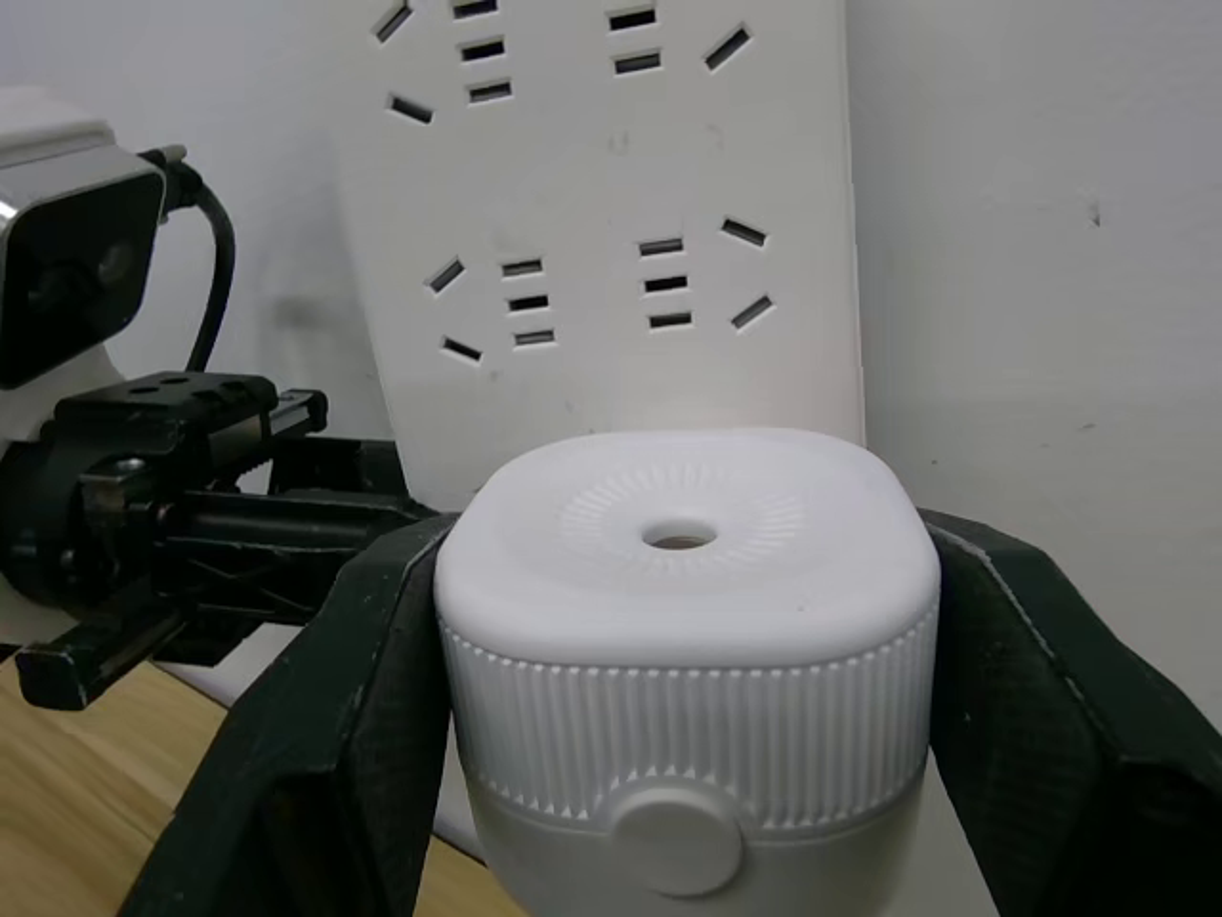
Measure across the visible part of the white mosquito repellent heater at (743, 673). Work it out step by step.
Actual size ≈ 4.9 cm
Endpoints: (449, 673), (932, 673)
Size in the image = 932 - 449 = 483 px
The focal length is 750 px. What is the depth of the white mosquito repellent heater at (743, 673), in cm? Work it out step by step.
Distance from the camera = focal length · actual size / size in the image = 750 · 4.9 / 483 = 7.6 cm
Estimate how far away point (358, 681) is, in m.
0.063
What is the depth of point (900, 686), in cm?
7.0
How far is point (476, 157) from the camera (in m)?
0.111
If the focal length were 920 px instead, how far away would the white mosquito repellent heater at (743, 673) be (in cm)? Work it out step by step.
Distance from the camera = focal length · actual size / size in the image = 920 · 4.9 / 483 = 9.3 cm
